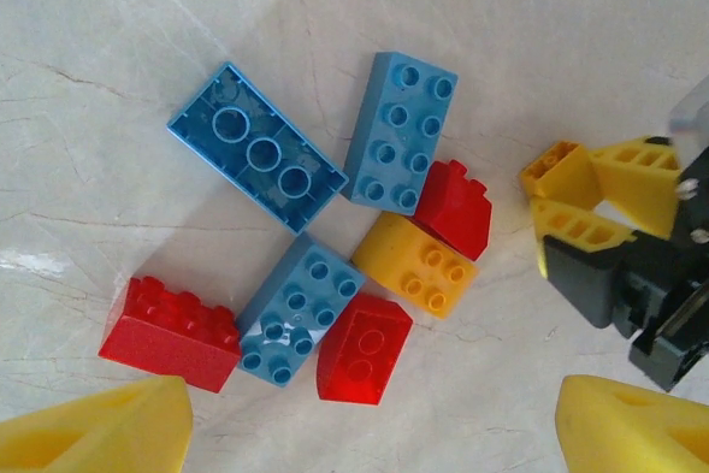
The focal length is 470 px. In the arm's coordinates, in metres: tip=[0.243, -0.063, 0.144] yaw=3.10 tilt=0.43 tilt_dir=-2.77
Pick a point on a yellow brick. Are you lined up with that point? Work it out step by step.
Yellow brick: pixel (415, 262)
Spot straight below the gripper: (257, 226)
Offset right in the picture ≈ 0.068 m
Offset up in the picture ≈ -0.020 m
Picture right, in the arm's axes = (cos(yaw), sin(yaw)) = (cos(3.10), sin(3.10)) = (-0.999, 0.042)
Picture up, in the arm's axes = (-sin(yaw), cos(yaw)) = (-0.042, -0.999)
Move = offset right × picture right + offset up × picture up = 0.068 × (-0.999, 0.042) + (-0.020) × (-0.042, -0.999) = (-0.067, 0.023) m
New position = tip + move = (0.243, -0.063) + (-0.067, 0.023) = (0.176, -0.040) m
Length of the move = √((-0.067)² + 0.023²) = 0.071 m
Lined up (within 0.02 m)? 0.071 ≥ 0.02, so no
